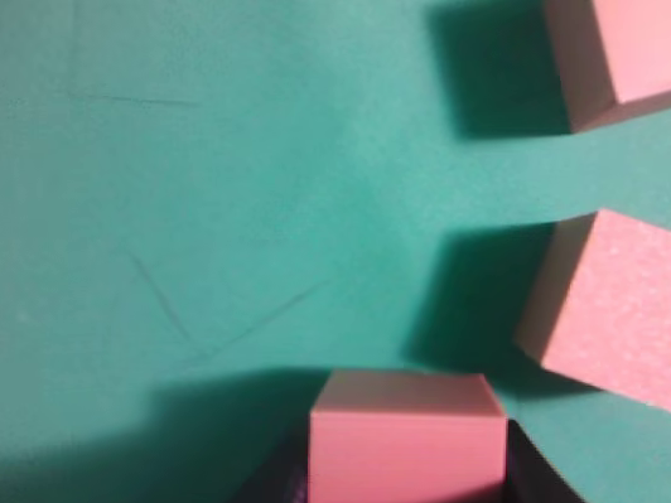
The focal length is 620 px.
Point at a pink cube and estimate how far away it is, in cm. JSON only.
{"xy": [632, 314], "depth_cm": 10.9}
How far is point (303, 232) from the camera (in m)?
0.138
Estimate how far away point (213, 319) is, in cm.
13.9
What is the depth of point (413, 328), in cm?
13.9
